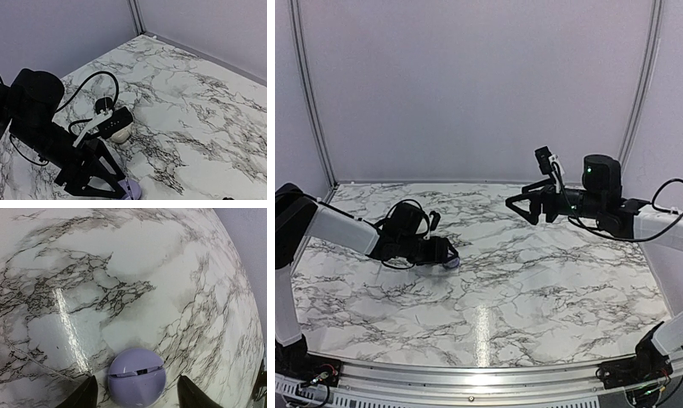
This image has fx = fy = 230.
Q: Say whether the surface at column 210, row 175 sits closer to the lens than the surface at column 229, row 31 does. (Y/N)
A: Y
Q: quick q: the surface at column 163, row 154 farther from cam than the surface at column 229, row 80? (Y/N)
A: N
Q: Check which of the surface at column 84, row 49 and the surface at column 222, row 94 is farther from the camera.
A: surface at column 84, row 49
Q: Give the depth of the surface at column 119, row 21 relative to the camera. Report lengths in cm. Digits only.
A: 83.6
